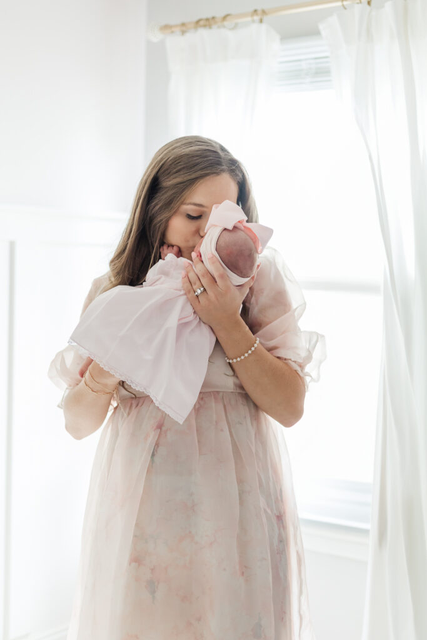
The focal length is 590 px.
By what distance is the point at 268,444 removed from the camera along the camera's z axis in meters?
1.19

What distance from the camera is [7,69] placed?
5.60ft

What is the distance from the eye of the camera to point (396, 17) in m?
1.66

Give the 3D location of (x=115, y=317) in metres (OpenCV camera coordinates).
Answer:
(-0.17, 0.00, 1.03)

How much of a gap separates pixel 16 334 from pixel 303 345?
3.18 feet

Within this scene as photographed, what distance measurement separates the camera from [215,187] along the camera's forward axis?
1.20 meters

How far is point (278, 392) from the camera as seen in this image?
3.66 ft

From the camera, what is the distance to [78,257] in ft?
6.54

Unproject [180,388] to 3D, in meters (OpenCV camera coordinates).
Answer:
(-0.06, 0.12, 1.01)

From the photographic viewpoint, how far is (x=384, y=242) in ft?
5.60

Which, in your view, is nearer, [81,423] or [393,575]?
[81,423]

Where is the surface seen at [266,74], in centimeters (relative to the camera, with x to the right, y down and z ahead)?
(17, -80, 191)

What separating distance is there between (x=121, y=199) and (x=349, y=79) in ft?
3.03

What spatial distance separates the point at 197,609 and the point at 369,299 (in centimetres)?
123

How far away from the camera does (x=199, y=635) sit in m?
1.04

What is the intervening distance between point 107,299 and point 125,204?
49.7 inches

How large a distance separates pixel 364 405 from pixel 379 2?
1.28 meters

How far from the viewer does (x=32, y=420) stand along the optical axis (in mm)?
1846

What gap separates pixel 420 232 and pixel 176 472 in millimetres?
1023

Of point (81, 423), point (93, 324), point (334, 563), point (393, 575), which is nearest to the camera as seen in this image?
point (93, 324)

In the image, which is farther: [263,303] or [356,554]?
[356,554]

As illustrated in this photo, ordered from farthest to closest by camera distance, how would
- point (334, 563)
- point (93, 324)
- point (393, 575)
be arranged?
point (334, 563) > point (393, 575) > point (93, 324)
